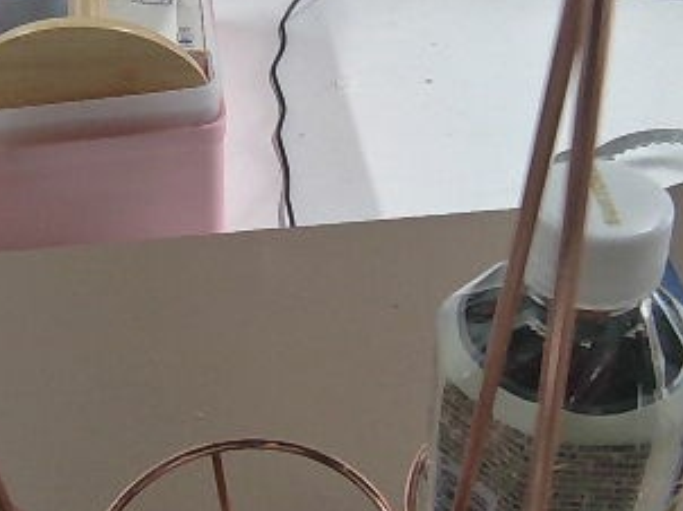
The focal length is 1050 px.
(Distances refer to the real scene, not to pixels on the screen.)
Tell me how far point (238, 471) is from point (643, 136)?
17.35 inches

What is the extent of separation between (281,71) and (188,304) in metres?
0.38

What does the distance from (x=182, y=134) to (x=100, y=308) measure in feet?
0.49

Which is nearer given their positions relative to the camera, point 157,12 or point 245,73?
point 157,12

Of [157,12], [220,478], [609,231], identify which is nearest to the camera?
[609,231]

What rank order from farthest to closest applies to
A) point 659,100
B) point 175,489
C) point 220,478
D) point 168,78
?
point 659,100, point 168,78, point 175,489, point 220,478

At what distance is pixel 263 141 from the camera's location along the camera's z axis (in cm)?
77.2

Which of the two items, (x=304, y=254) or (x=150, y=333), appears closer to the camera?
(x=150, y=333)

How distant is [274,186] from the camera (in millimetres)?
732

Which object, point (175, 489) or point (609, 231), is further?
point (175, 489)

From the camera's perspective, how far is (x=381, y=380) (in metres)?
0.47

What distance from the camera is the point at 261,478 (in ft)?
1.42

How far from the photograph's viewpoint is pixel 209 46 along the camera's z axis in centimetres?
66.3

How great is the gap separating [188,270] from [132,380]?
0.247 feet

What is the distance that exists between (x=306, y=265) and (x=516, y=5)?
46.9cm

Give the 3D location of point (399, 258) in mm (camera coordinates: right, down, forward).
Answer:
(28, 2, 527)

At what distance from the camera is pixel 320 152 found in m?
0.76

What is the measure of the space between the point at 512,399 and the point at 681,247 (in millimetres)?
330

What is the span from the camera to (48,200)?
630mm

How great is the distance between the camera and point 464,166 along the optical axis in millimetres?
746

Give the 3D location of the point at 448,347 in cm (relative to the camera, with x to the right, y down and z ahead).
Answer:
(2.5, 2.1, 24.8)

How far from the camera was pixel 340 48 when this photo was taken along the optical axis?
862mm

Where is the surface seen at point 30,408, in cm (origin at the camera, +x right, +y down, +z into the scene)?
(-13.8, 6.8, 45.9)
